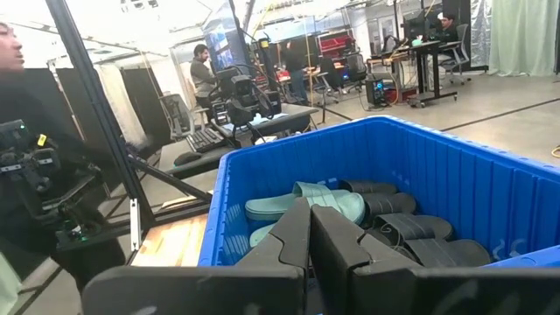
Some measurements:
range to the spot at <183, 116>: 4.91 metres
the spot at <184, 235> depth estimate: 0.79 metres
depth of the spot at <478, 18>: 5.22 metres
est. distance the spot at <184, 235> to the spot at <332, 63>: 5.52 metres
